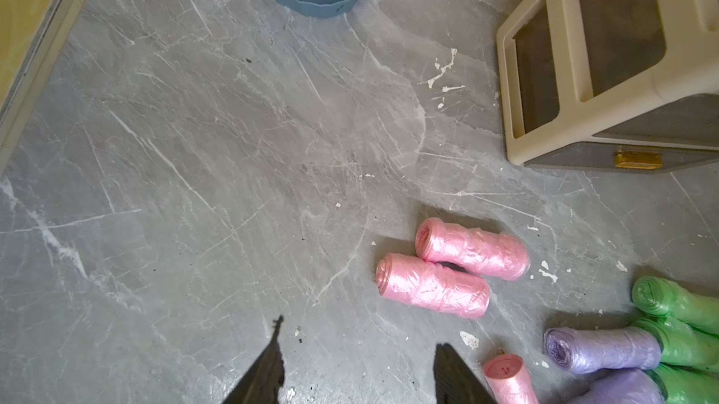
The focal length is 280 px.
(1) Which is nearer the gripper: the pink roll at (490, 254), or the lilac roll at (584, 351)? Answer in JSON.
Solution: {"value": "pink roll"}
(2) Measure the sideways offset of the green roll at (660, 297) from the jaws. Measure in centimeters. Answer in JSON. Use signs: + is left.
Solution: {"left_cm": -31.8}
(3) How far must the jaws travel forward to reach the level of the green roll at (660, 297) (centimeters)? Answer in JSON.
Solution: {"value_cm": 15.2}
